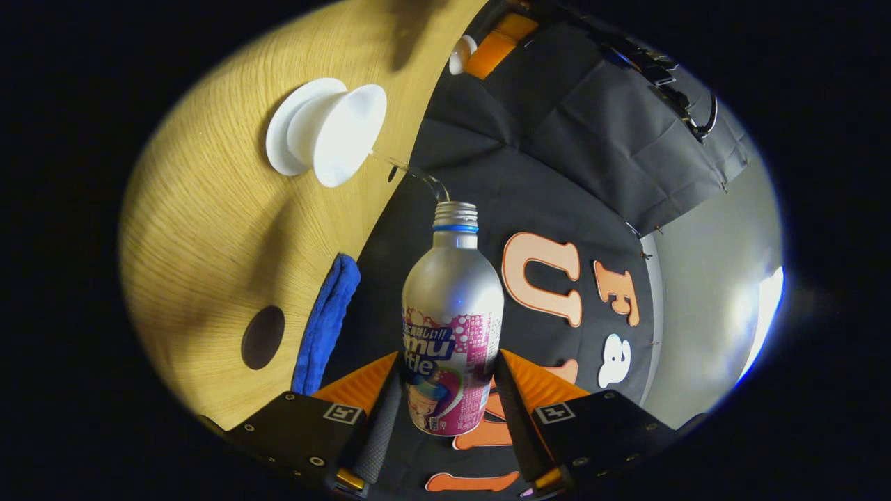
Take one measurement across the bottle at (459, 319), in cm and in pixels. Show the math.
True size ≈ 5.3 cm
Opposite edges: (402, 318), (502, 320)
Size in pixels = √((502 - 402)² + (320 - 318)²) = 100 px
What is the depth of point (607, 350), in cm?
53.8
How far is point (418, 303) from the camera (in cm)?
10.8
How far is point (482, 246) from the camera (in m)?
0.58
